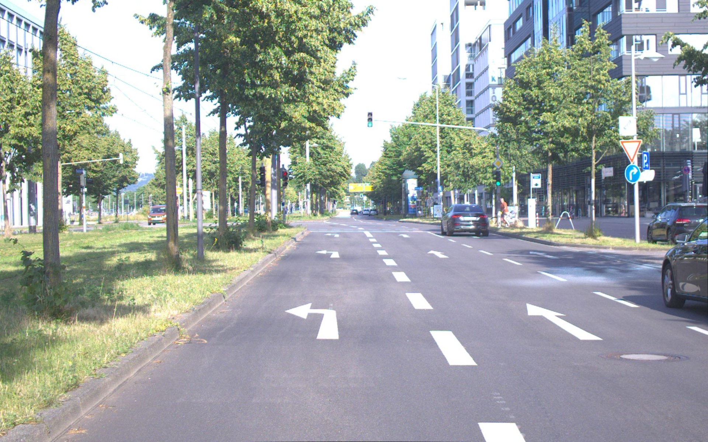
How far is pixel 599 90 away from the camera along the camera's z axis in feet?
143

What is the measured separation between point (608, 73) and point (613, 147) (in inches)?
110

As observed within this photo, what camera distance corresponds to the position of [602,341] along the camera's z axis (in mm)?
13795

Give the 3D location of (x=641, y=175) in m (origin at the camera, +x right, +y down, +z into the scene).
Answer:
(9.20, -1.29, 40.09)

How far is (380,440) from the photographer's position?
315 inches

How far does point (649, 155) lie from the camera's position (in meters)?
39.7

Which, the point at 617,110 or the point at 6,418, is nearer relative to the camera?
the point at 6,418

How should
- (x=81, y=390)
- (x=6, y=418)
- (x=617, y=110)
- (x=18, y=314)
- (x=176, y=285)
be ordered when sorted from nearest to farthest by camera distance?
(x=6, y=418) < (x=81, y=390) < (x=18, y=314) < (x=176, y=285) < (x=617, y=110)

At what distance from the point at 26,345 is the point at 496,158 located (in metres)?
61.9

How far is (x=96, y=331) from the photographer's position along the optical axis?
13.0 m

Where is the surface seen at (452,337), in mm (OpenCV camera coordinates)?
(1121, 1346, 14082)

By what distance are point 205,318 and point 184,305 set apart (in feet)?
1.96

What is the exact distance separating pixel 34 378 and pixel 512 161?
194 feet

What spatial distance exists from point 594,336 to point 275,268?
14245mm

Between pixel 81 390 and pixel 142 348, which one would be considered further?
pixel 142 348

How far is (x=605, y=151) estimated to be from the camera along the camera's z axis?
4444cm

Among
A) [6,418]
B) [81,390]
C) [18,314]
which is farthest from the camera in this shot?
[18,314]

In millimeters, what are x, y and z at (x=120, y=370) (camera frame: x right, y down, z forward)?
(-1881, 1245, 10277)

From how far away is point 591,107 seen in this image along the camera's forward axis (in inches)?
1748

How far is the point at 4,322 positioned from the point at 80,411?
249 inches

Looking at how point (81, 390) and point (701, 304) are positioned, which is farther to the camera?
point (701, 304)

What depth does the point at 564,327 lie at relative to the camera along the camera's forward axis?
15473 mm

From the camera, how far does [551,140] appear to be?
175 ft
